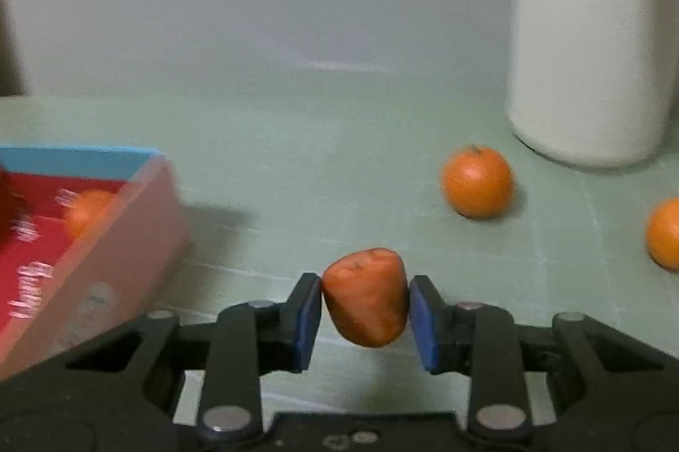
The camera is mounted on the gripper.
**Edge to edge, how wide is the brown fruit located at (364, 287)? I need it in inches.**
Around 0.9 in

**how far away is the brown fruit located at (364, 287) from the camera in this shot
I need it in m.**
Around 0.123 m

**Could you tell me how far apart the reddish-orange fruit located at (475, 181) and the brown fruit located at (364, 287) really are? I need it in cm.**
Around 14.0 cm

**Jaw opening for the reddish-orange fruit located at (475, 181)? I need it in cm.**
Around 4.1 cm

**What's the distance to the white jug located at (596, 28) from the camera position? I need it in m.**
Around 0.249 m

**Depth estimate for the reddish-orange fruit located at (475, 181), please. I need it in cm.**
Around 24.7 cm

